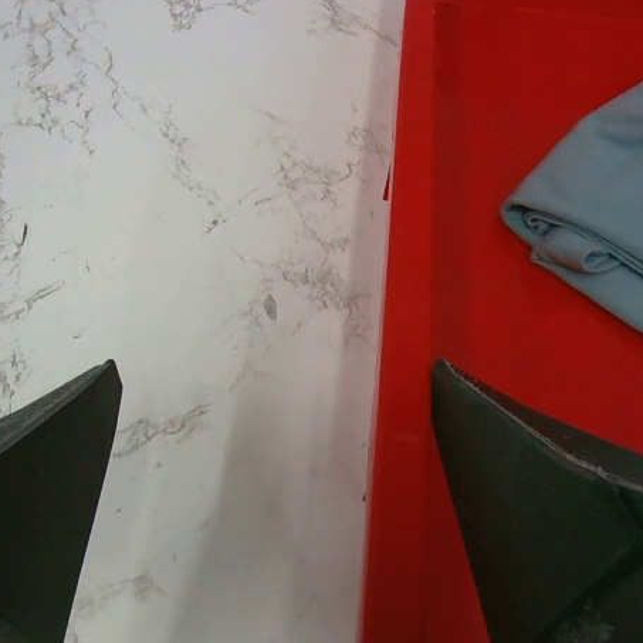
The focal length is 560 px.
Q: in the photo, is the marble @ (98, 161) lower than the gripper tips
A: No.
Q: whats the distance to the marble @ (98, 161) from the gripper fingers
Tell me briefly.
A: Straight-line range from the fingertips to the marble @ (98, 161): 7.9 in.
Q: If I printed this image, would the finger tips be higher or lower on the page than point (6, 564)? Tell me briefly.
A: The finger tips are higher in the image.
